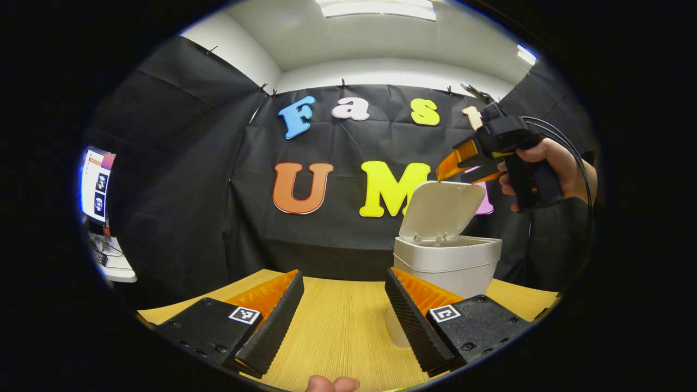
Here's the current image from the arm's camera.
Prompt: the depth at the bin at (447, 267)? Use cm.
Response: 20.3

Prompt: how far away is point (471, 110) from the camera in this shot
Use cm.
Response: 78.4

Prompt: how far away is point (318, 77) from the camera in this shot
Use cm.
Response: 113.2

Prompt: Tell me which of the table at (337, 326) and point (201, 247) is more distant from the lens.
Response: point (201, 247)

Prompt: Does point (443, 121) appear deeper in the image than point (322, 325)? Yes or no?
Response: Yes

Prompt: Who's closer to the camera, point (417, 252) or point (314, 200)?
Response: point (417, 252)

